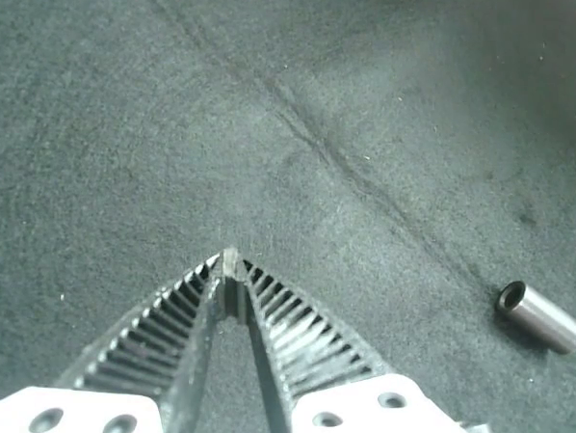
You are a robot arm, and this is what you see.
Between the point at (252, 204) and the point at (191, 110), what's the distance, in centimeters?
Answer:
5.1
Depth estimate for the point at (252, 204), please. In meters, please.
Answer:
0.187
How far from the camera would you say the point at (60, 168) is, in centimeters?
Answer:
16.6
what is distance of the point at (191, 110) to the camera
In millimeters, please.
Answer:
193
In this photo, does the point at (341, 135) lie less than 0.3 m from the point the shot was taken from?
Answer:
yes
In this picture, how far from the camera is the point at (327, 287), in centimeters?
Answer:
18.7
